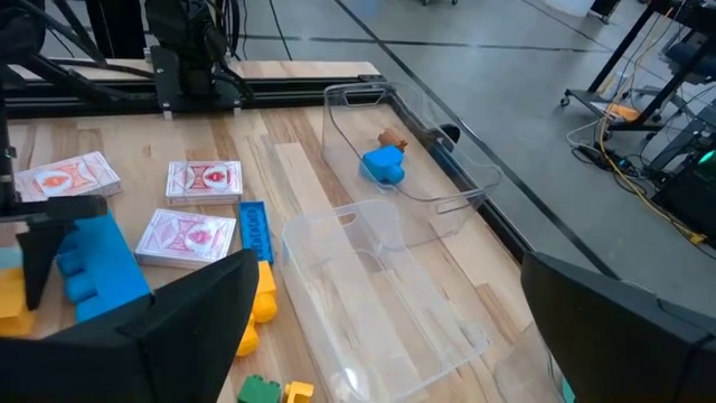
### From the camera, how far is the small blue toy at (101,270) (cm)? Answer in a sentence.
From where the picture was taken, the small blue toy at (101,270) is about 34.8cm away.

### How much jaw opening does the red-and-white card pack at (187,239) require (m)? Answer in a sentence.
Side to side, the width of the red-and-white card pack at (187,239) is about 0.094m.

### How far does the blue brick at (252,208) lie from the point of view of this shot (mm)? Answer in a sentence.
The blue brick at (252,208) has a depth from the camera of 466mm.

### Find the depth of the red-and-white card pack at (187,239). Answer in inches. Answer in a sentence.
In camera coordinates, the red-and-white card pack at (187,239) has a depth of 16.1in.

